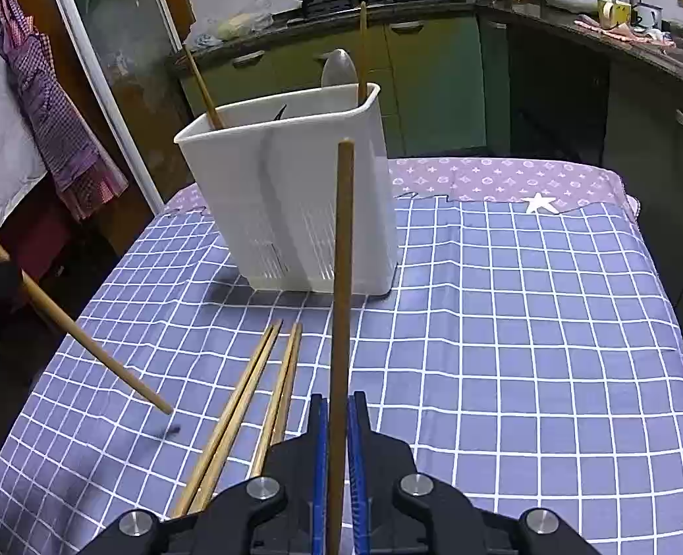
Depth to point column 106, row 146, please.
1.110 m
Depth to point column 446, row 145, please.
1.792 m
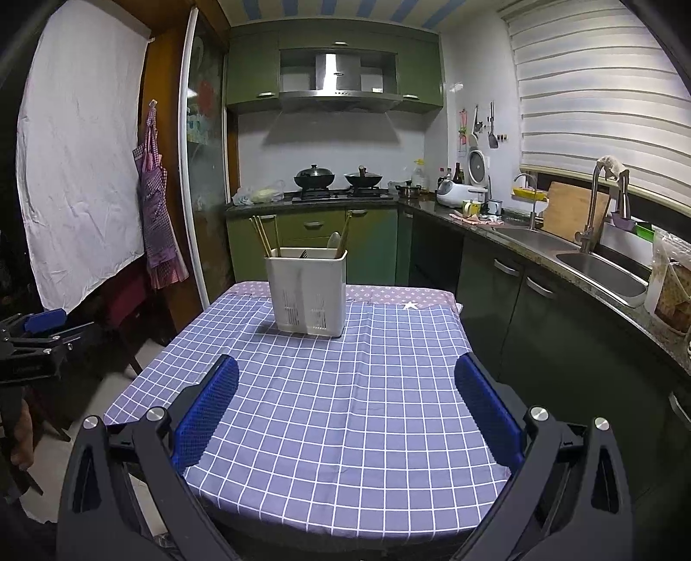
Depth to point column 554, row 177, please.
1.040 m
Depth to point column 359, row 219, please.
1.885 m
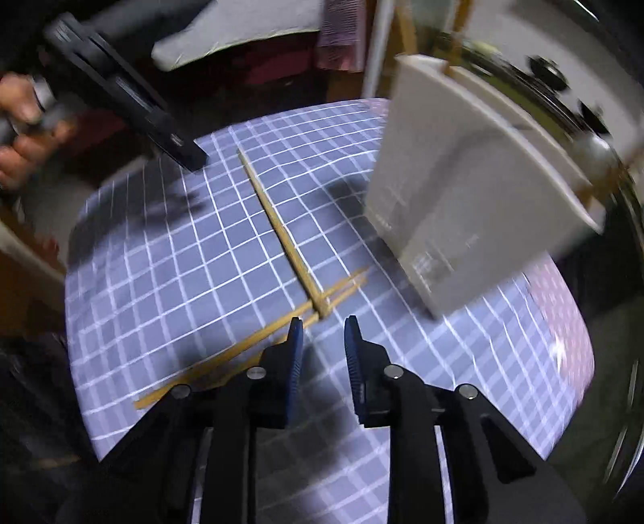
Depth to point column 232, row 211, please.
0.226 m
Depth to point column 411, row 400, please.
0.065 m
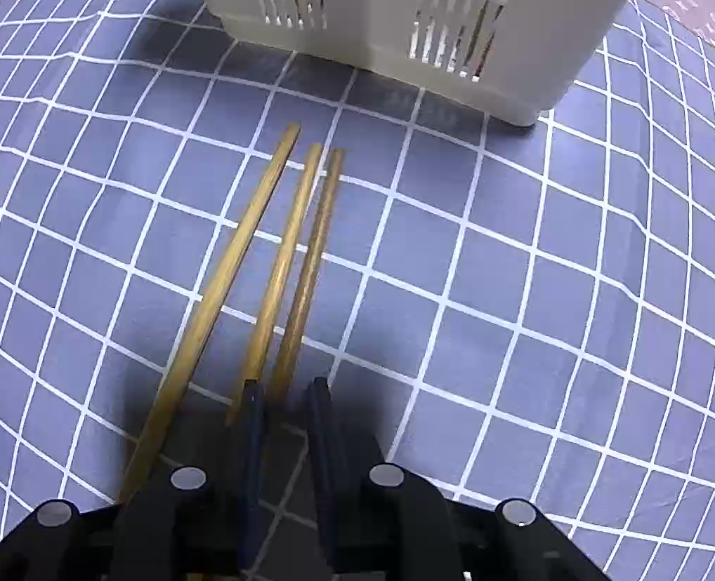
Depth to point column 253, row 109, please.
0.146 m
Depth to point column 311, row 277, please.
0.135 m
